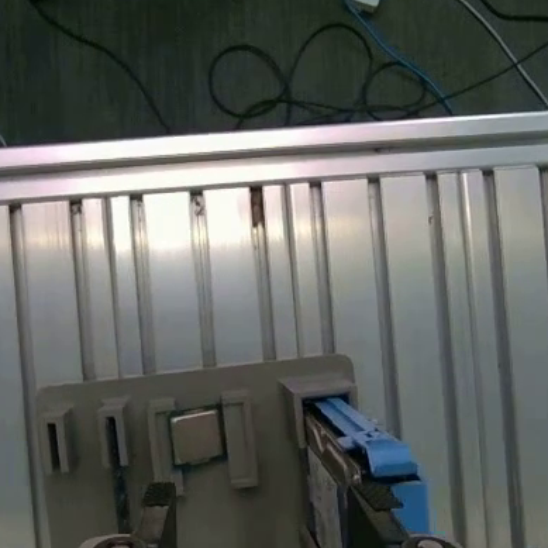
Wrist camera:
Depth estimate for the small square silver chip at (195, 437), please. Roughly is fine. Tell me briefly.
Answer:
Roughly 35 cm from the viewpoint.
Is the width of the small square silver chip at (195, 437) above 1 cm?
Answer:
Yes.
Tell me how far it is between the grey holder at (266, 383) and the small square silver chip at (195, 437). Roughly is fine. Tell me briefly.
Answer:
They're about 6 cm apart.
